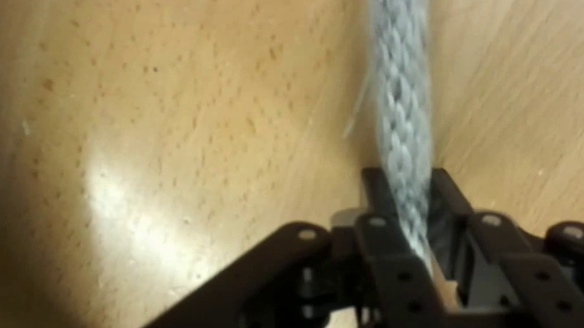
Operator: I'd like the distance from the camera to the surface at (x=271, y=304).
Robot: 10.0 centimeters
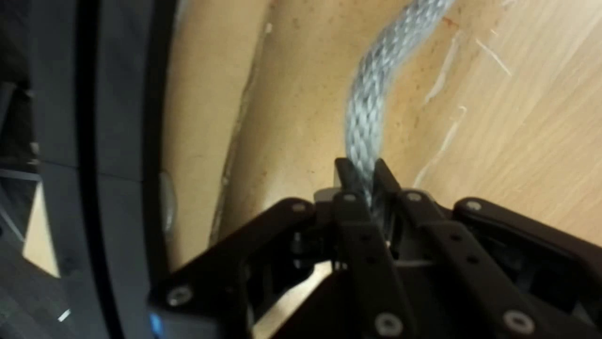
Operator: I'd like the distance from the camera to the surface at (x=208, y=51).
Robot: 19.1 centimeters
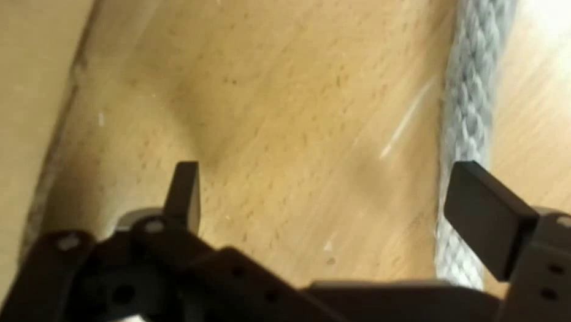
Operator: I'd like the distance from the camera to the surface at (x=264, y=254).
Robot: 19.3 centimeters
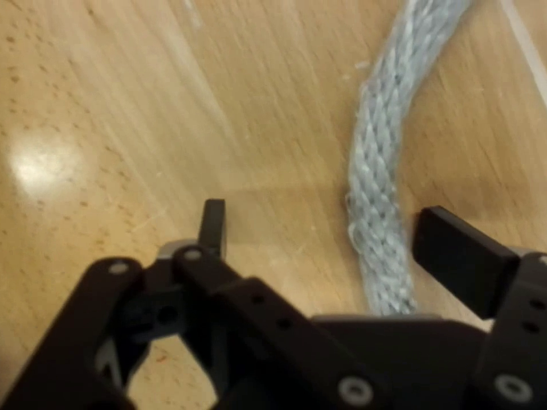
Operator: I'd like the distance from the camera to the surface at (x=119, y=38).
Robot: 16.2 centimeters
